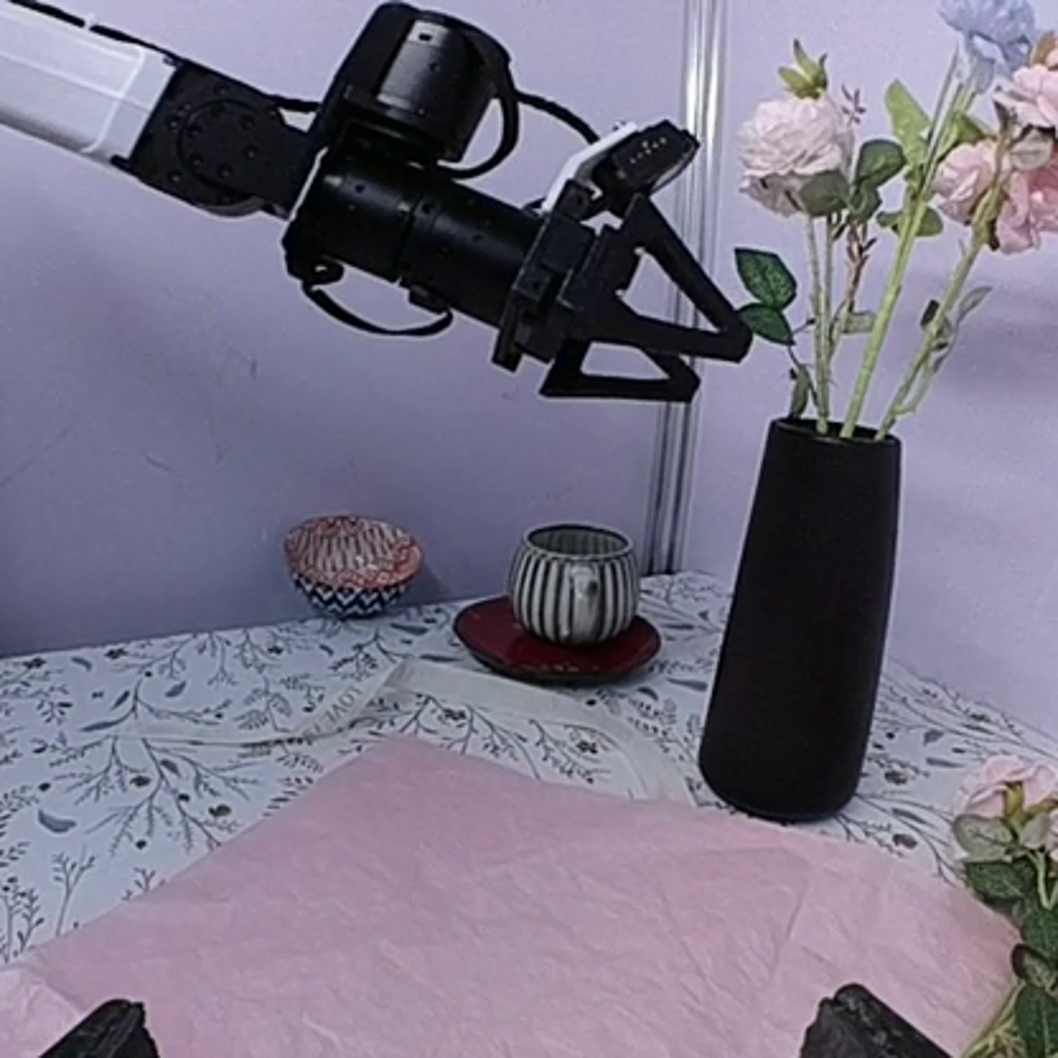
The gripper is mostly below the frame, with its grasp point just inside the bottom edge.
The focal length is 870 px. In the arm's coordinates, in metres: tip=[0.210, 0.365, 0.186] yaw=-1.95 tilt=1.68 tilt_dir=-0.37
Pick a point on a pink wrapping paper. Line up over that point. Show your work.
Pink wrapping paper: at (459, 990)
Where the gripper would land: below the picture
Gap right in the picture ~ -0.001 m
Gap up in the picture ~ 0.188 m
Picture right, in the arm's axes = (cos(yaw), sin(yaw)) = (cos(-1.95), sin(-1.95)) = (-0.370, -0.929)
Picture up, in the arm's axes = (-sin(yaw), cos(yaw)) = (0.929, -0.370)
Move = gap right * picture right + gap up * picture up = -0.001 * (-0.370, -0.929) + 0.188 * (0.929, -0.370) = (0.175, -0.069) m
Goal = tip + move = (0.210, 0.365) + (0.175, -0.069) = (0.385, 0.296) m
Length of the move = sqrt(0.175**2 + (-0.069)**2) = 0.188 m
Lined up already (within 0.02 m)? 0.188 >= 0.02, so no
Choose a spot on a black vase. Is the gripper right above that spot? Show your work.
Black vase: at (804, 642)
Where the gripper would land: below the picture
Gap right in the picture ~ 0.172 m
Gap up in the picture ~ 0.320 m
Picture right, in the arm's axes = (cos(yaw), sin(yaw)) = (cos(-1.95), sin(-1.95)) = (-0.370, -0.929)
Picture up, in the arm's axes = (-sin(yaw), cos(yaw)) = (0.929, -0.370)
Move = gap right * picture right + gap up * picture up = 0.172 * (-0.370, -0.929) + 0.320 * (0.929, -0.370) = (0.234, -0.278) m
Goal = tip + move = (0.210, 0.365) + (0.234, -0.278) = (0.444, 0.087) m
Length of the move = sqrt(0.234**2 + (-0.278)**2) = 0.363 m
Lined up (within 0.02 m)? 0.363 >= 0.02, so no
